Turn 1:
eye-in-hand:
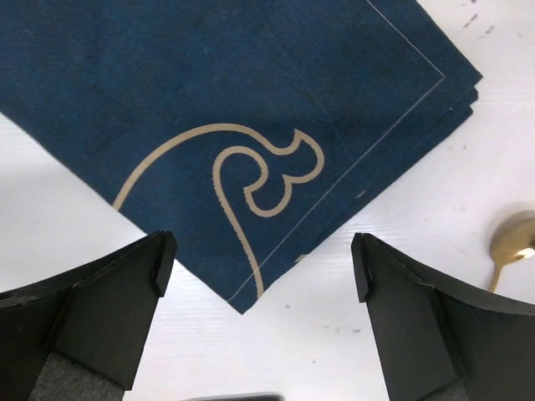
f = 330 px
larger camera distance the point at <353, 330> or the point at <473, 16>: the point at <353, 330>
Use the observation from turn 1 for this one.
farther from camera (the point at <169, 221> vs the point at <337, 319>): the point at <337, 319>
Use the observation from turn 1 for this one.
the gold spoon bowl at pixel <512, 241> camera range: 0.247 m
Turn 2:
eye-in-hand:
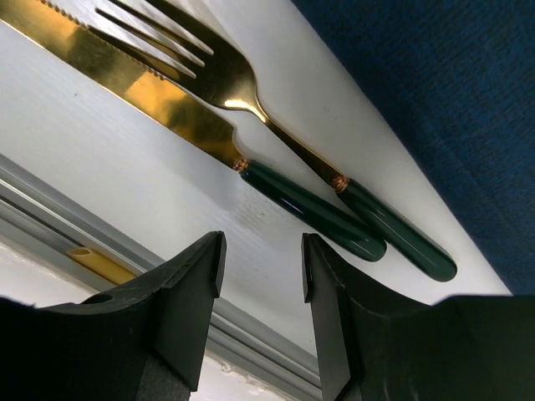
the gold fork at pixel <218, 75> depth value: 0.124 m
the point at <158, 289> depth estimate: 0.083 m
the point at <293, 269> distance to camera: 0.181 m
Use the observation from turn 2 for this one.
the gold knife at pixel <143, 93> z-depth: 0.128 m
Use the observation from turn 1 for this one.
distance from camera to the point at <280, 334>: 0.271 m
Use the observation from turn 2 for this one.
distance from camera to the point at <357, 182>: 0.145 m
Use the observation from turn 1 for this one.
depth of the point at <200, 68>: 0.205 m
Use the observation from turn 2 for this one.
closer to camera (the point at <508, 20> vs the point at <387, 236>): the point at <508, 20>
